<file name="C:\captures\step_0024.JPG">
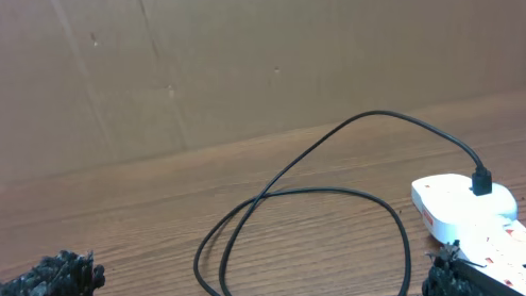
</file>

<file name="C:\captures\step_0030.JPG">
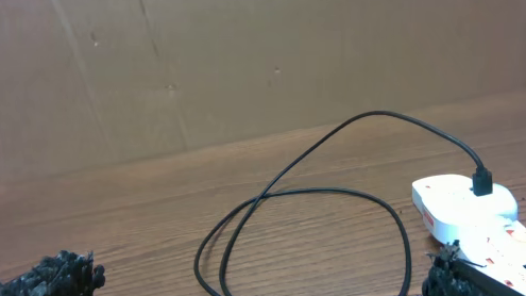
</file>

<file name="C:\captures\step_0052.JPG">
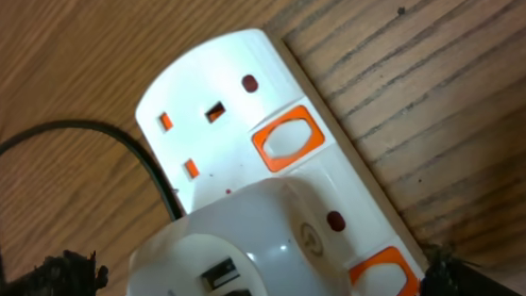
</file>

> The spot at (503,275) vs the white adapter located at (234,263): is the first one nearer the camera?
no
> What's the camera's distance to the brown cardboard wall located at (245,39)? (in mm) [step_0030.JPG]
around 579 millimeters
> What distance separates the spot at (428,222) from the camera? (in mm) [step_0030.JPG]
around 317 millimeters
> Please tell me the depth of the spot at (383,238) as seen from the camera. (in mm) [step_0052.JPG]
around 109 millimeters
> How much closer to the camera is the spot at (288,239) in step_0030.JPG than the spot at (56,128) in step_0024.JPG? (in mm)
267 millimeters
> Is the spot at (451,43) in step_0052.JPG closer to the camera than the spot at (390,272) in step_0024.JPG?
yes
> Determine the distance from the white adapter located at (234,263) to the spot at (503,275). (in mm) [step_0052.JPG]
around 91 millimeters
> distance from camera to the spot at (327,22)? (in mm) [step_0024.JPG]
around 567 millimeters
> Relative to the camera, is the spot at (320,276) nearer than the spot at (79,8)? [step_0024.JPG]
yes
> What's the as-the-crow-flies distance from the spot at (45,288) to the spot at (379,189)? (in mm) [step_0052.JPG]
around 103 millimeters
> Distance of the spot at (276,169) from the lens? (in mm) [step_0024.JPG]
around 522 millimeters
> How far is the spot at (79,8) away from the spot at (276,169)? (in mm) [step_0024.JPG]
around 415 millimeters
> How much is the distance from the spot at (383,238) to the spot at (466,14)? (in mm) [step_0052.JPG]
around 78 millimeters
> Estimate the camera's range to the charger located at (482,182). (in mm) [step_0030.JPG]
around 287 millimeters
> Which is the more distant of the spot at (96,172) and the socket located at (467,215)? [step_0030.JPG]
the spot at (96,172)
